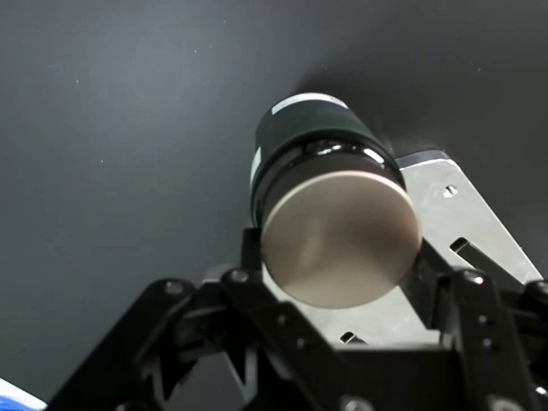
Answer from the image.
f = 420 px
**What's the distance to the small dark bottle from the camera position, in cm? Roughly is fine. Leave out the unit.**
15

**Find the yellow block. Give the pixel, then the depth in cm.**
no yellow block in this image

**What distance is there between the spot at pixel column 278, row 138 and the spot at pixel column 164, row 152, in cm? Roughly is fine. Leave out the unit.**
15

